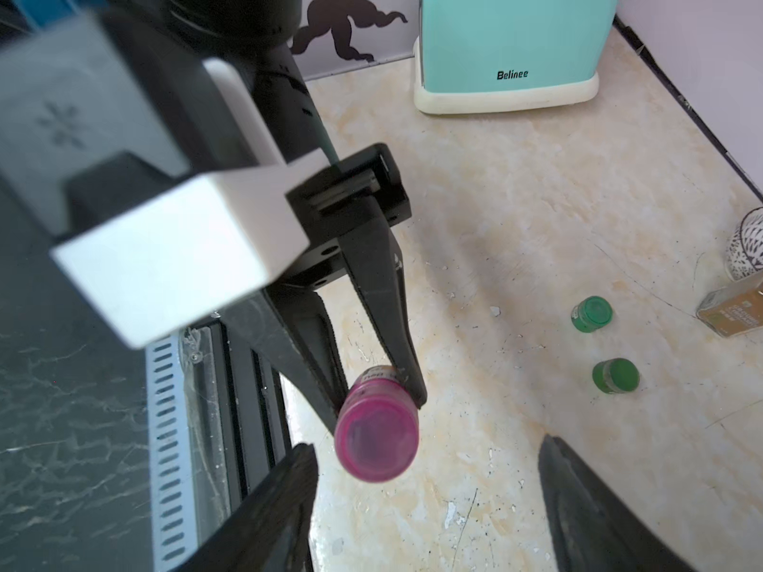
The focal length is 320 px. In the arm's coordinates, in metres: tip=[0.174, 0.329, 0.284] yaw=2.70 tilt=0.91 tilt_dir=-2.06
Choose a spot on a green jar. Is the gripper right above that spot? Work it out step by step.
Green jar: at (592, 314)
Where the gripper would land: (421, 453)
Error right in the image ≈ 0.200 m
Error up in the image ≈ 0.124 m
Image right, in the arm's axes = (cos(yaw), sin(yaw)) = (cos(2.70), sin(2.70)) = (-0.904, 0.427)
Image up, in the arm's axes = (-sin(yaw), cos(yaw)) = (-0.427, -0.904)
Move = error right × image right + error up × image up = 0.200 × (-0.904, 0.427) + 0.124 × (-0.427, -0.904) = (-0.234, -0.027) m
Goal = tip + move = (0.174, 0.329) + (-0.234, -0.027) = (-0.060, 0.302) m
Distance to move = √((-0.234)² + (-0.027)²) = 0.236 m
Lined up (within 0.02 m)? 0.236 ≥ 0.02, so no
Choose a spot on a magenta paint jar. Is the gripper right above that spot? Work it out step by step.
Magenta paint jar: at (378, 413)
Where the gripper would land: (421, 453)
Error right in the image ≈ -0.017 m
Error up in the image ≈ 0.013 m
Image right, in the arm's axes = (cos(yaw), sin(yaw)) = (cos(2.70), sin(2.70)) = (-0.904, 0.427)
Image up, in the arm's axes = (-sin(yaw), cos(yaw)) = (-0.427, -0.904)
Move = error right × image right + error up × image up = -0.017 × (-0.904, 0.427) + 0.013 × (-0.427, -0.904) = (0.010, -0.019) m
Goal = tip + move = (0.174, 0.329) + (0.010, -0.019) = (0.184, 0.310) m
Distance to move = √(0.010² + (-0.019)²) = 0.021 m
Lined up (within 0.02 m)? 0.021 ≥ 0.02, so no
